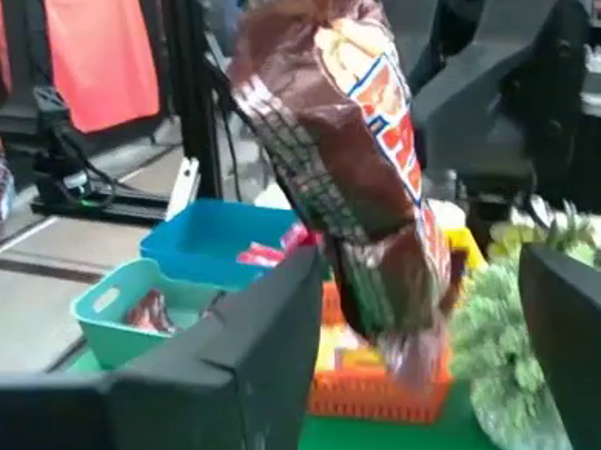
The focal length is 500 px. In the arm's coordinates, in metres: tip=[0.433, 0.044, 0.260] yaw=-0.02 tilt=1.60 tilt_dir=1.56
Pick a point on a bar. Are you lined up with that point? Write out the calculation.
Bar: at (347, 145)
Spot straight below the gripper: (417, 272)
Error right in the image: about -0.016 m
Error up in the image: about -0.009 m, after correcting for the viewing angle (in raw pixels, the point is above the landing spot)
Image right, in the arm's axes = (cos(yaw), sin(yaw)) = (cos(-0.02), sin(-0.02)) = (1.000, -0.020)
Image up, in the arm's axes = (-sin(yaw), cos(yaw)) = (0.020, 1.000)
Move = error right * image right + error up * image up = -0.016 * (1.000, -0.020) + (-0.009) * (0.020, 1.000) = (-0.016, -0.009) m
New position = tip + move = (0.433, 0.044) + (-0.016, -0.009) = (0.417, 0.035) m
Length of the move = sqrt((-0.016)^2 + (-0.009)^2) = 0.018 m
Lined up (within 0.02 m)? 0.018 < 0.02, so yes
